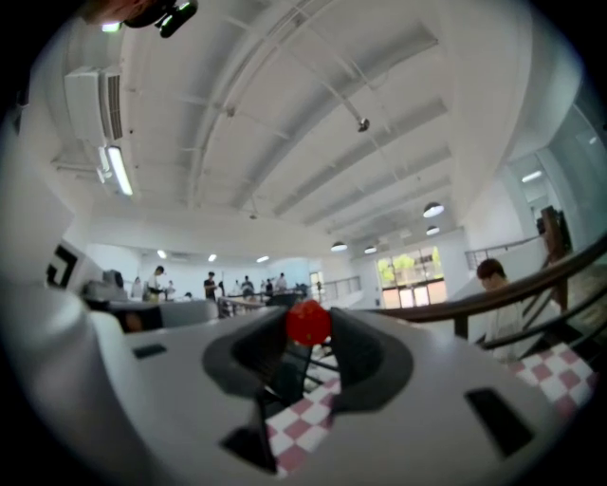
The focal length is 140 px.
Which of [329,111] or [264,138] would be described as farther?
[264,138]

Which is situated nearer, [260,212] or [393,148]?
[393,148]

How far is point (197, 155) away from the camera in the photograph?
6.751 feet

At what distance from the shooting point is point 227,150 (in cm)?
242.4

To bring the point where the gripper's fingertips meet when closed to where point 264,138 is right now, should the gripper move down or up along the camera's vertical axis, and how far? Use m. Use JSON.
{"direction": "up", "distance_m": 2.044}

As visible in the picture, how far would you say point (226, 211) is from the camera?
4321 mm

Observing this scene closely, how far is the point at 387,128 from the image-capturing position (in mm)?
2415

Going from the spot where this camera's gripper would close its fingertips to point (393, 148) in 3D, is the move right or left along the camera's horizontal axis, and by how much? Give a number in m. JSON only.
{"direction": "right", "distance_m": 2.186}

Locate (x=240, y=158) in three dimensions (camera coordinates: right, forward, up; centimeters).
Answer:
(-144.0, 273.8, 177.4)

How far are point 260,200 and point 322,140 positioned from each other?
2.817 m

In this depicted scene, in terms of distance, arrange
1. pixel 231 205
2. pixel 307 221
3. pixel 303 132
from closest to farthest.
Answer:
1. pixel 303 132
2. pixel 231 205
3. pixel 307 221

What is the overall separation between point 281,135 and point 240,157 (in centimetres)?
103.7

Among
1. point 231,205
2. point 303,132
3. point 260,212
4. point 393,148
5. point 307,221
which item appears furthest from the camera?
point 307,221

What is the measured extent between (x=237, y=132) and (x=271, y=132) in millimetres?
642

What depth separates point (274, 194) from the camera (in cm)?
441.2

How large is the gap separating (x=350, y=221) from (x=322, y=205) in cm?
188.2

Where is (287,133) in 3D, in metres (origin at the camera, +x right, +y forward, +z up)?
(-0.350, 2.389, 2.065)

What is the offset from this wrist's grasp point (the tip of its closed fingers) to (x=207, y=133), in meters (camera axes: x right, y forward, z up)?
(-1.654, 1.677, 1.843)

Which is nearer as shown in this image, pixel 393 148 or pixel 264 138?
pixel 264 138

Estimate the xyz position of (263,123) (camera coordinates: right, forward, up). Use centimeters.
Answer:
(-75.2, 205.4, 204.0)

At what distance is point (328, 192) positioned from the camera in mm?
4624

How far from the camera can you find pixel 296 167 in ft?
11.299

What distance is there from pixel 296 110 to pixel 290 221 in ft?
14.426

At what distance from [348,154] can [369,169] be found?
0.906 metres

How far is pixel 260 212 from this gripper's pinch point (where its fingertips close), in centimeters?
558.3

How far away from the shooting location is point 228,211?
14.293ft

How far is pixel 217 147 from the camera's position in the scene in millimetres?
2272
